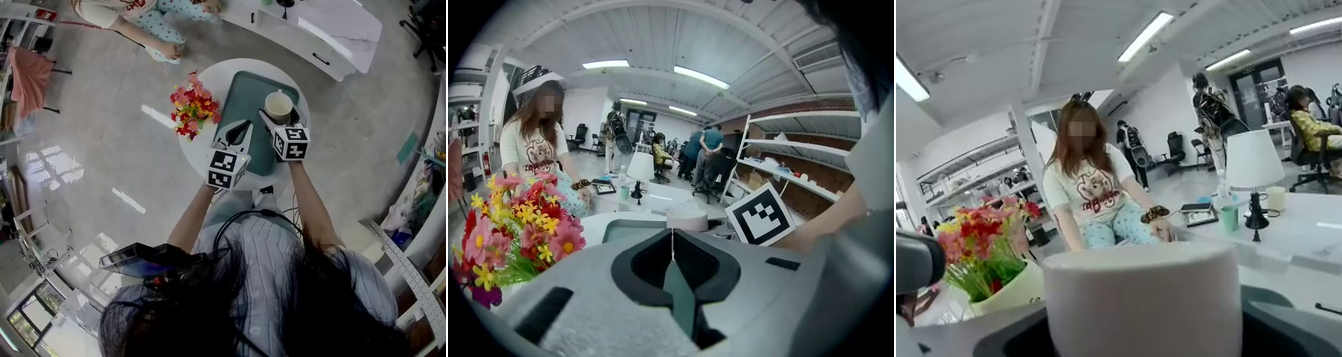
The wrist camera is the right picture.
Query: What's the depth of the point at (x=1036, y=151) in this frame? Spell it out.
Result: eleven feet
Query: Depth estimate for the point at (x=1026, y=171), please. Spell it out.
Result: eleven feet
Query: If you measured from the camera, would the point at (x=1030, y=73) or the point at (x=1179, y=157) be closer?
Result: the point at (x=1030, y=73)
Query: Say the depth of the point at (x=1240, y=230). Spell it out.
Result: two feet
